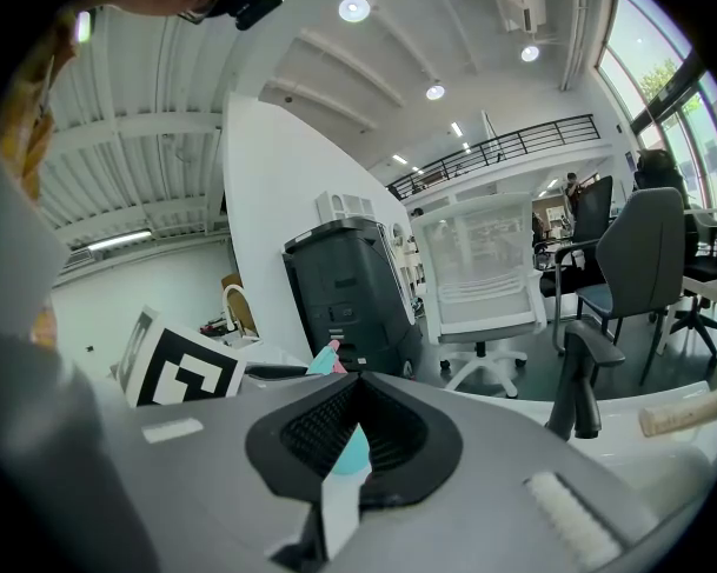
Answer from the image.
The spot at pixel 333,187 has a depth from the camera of 248.5 centimetres.
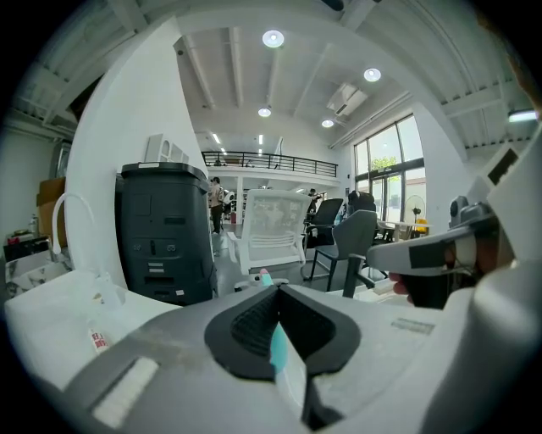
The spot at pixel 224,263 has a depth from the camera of 173.5 centimetres.
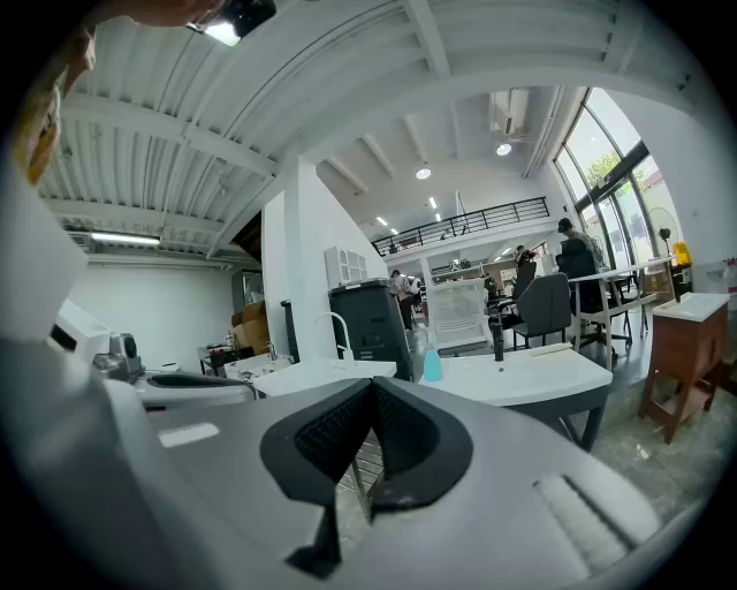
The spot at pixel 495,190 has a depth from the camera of 448.5 centimetres.
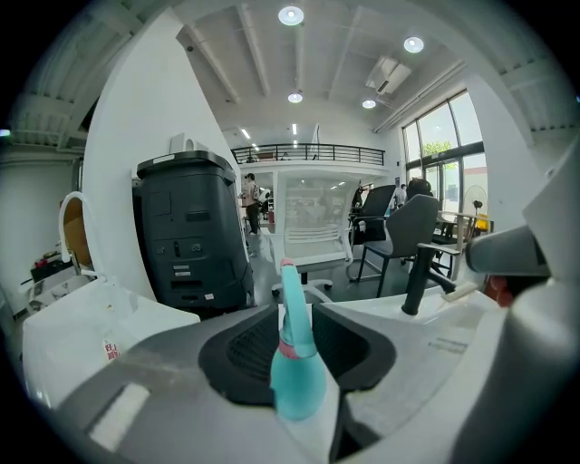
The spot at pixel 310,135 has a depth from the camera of 488.9 centimetres.
